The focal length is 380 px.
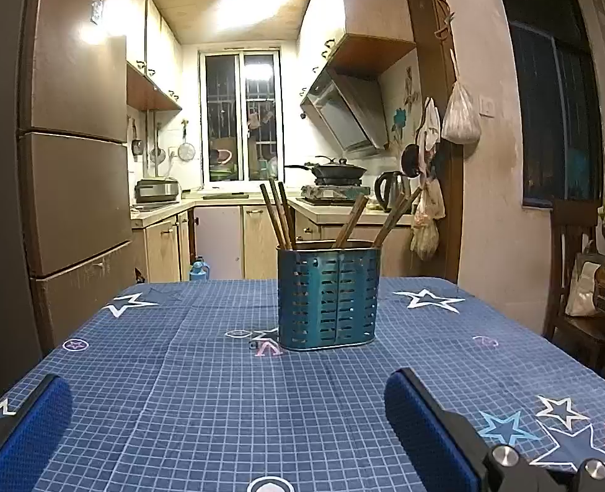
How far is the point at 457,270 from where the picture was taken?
5.106ft

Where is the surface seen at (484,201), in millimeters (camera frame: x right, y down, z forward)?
(802, -201, 1525)

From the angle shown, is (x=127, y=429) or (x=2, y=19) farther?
(x=2, y=19)

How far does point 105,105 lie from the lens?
1014mm

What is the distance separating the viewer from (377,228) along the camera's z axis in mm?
1778

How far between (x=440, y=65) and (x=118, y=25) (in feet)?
4.238

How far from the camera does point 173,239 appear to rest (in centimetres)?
223.3

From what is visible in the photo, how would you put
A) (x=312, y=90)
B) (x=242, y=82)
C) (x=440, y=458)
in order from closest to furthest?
(x=440, y=458), (x=312, y=90), (x=242, y=82)

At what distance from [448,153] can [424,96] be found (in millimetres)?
340

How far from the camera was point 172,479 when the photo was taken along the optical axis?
25.1 centimetres

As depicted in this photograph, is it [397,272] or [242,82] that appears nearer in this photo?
[397,272]

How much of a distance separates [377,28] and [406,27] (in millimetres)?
160

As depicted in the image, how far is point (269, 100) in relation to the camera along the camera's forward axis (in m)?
3.577

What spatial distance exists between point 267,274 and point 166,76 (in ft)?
6.044

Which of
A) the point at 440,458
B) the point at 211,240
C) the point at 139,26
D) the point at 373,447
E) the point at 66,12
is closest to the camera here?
the point at 440,458

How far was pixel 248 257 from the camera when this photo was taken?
319.5cm

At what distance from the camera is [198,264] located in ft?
9.317

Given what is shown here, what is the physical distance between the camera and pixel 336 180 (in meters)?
2.370

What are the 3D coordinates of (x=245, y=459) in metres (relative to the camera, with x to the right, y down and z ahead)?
(-0.042, 0.182, 0.287)

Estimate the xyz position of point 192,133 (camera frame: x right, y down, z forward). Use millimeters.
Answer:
(-1006, -1078, 3396)

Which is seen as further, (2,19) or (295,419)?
(2,19)

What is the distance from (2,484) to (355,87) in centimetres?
248.3

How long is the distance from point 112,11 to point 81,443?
4.203ft
